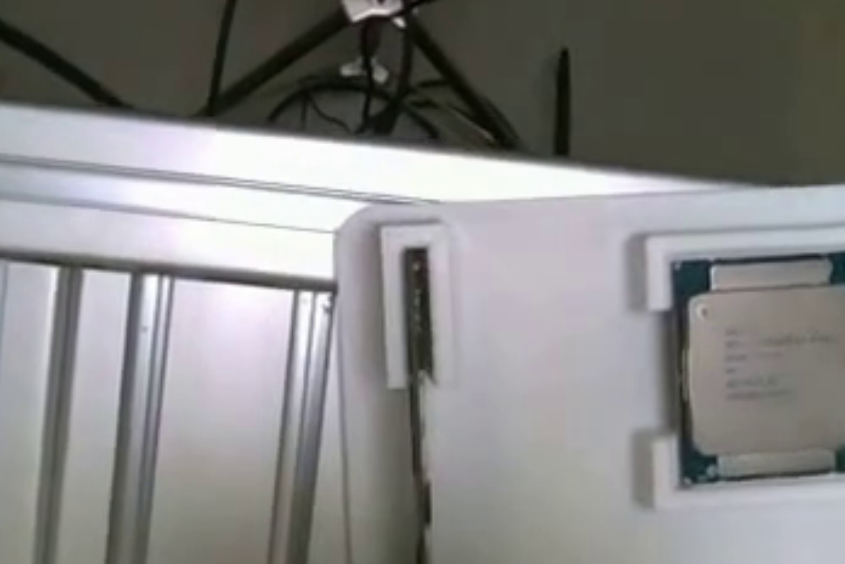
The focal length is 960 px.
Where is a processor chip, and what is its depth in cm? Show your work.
Pixel: (773, 343)
Endpoints: (768, 258), (775, 474)
Apparent size = √((775 − 768)² + (474 − 258)²) = 216 px
Actual size ≈ 5.1 cm
Depth = focal length × actual size ÷ apparent size = 960 × 5.1 ÷ 216 = 22.7 cm
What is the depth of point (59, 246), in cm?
23.3
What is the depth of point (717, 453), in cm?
22.1
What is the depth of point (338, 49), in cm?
103.1
